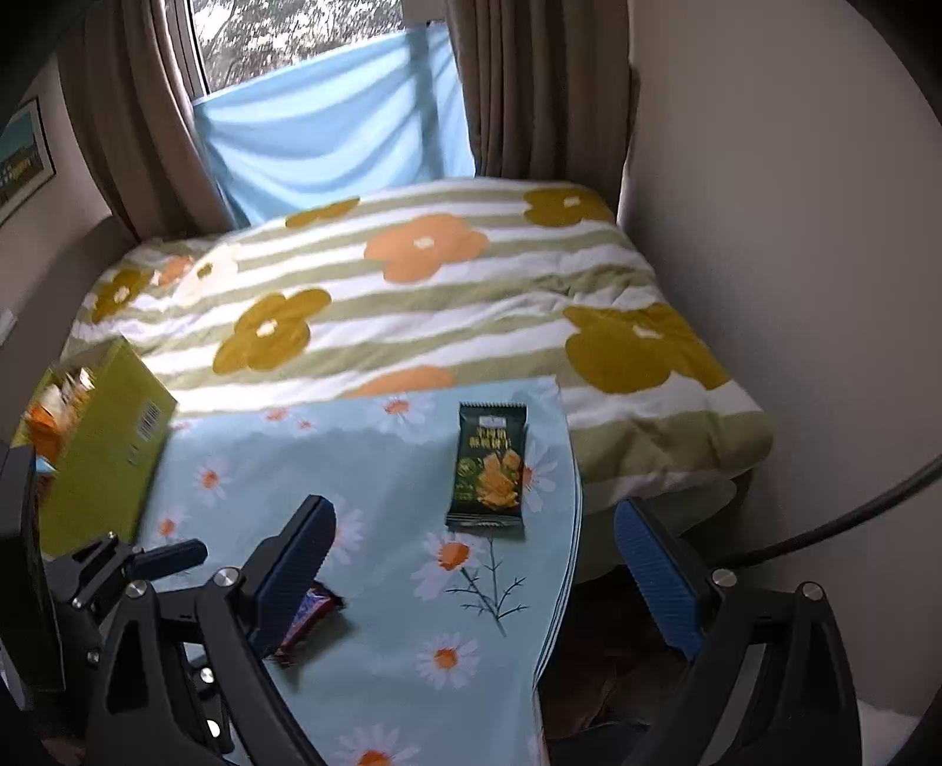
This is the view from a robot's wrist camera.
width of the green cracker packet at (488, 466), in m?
0.049 metres.
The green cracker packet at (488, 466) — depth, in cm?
25.2 centimetres.
